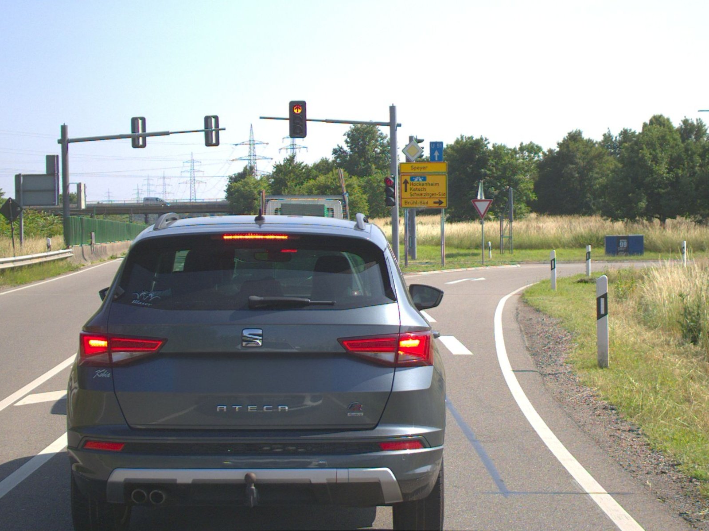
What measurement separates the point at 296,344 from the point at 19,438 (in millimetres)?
5115

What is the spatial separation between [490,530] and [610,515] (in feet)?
2.85

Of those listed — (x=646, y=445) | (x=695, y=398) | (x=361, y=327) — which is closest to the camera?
(x=361, y=327)

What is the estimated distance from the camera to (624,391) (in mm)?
14753

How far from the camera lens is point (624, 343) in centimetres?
1958

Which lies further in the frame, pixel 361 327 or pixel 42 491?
pixel 42 491

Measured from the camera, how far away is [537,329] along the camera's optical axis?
24.6 metres

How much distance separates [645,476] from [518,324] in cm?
1489

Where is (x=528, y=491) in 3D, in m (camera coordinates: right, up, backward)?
(1.03, -1.33, -9.00)

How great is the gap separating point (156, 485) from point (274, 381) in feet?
2.22

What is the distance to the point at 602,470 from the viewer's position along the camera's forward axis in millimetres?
9939

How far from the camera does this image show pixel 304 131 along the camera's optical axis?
5717cm

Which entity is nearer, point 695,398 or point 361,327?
point 361,327

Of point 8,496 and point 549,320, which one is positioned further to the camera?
point 549,320

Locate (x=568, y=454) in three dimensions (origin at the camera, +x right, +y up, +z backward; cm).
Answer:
(149, -131, -1059)

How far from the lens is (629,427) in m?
12.5

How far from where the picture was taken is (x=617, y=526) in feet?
26.2

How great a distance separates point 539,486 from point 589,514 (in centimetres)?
89

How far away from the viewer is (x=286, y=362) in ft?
21.8

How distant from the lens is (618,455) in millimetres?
10893

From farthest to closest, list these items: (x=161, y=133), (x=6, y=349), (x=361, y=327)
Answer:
(x=161, y=133) > (x=6, y=349) > (x=361, y=327)

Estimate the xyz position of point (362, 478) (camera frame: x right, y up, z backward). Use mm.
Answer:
(34, -918, -6588)

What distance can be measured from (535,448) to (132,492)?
483 cm
